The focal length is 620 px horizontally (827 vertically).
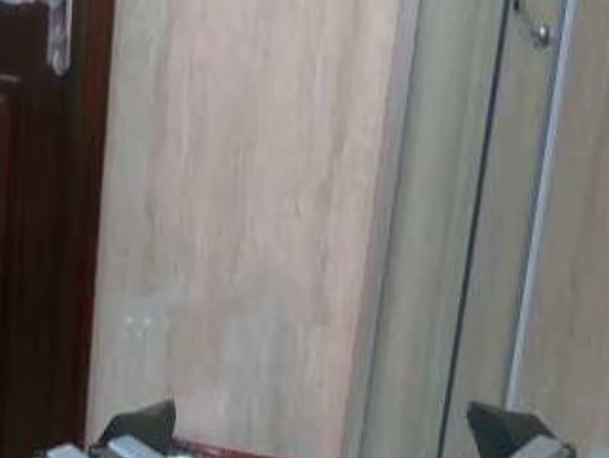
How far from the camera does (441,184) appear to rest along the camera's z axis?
1.184 m

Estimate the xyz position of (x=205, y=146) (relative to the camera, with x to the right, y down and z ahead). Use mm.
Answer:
(-180, -115, 1127)

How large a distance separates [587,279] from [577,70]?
1.054 ft

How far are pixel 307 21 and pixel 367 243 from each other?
33.4cm

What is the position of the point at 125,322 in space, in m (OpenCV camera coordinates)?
(-0.336, 0.132, 1.158)

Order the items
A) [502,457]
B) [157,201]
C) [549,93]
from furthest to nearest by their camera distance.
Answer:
[157,201]
[549,93]
[502,457]

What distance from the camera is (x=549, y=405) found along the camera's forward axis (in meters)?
1.294

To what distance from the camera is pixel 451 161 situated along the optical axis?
46.53 inches

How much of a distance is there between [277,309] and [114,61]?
457mm

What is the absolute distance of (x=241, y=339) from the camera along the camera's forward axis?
46.79 inches

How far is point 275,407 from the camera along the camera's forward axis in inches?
47.90

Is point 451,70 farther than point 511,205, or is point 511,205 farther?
point 451,70

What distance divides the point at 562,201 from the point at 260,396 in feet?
2.191

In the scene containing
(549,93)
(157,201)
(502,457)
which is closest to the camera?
(502,457)

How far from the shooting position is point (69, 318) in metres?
1.124

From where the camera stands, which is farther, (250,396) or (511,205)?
(250,396)

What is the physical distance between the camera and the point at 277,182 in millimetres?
1153

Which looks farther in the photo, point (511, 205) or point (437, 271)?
point (437, 271)

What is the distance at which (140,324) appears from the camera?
116.2cm

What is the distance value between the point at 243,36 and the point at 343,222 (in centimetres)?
32.1

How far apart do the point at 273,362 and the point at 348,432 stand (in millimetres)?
180

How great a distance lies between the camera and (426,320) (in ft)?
3.972

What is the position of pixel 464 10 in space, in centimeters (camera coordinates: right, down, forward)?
(29.9, -30.5, 113.8)
